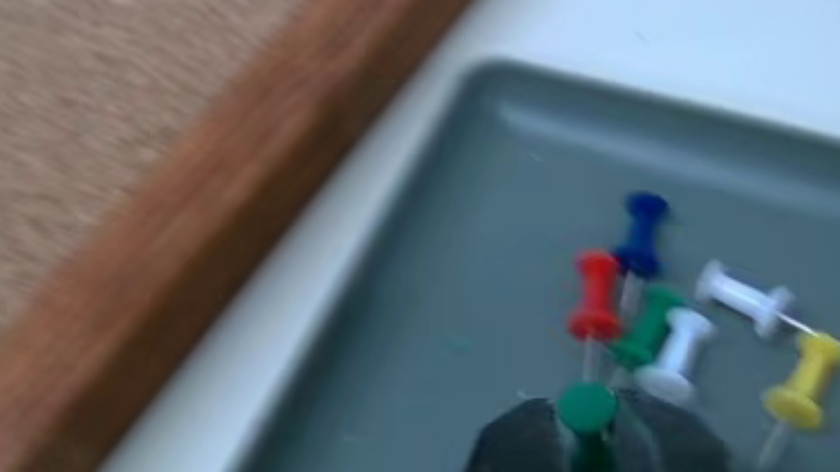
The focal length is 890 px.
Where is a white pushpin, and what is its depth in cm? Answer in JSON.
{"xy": [760, 305], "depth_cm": 14.6}
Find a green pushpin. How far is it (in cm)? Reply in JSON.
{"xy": [585, 406], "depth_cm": 10.2}
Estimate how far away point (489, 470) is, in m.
0.080
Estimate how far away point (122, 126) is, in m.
0.160
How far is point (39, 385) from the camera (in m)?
0.129
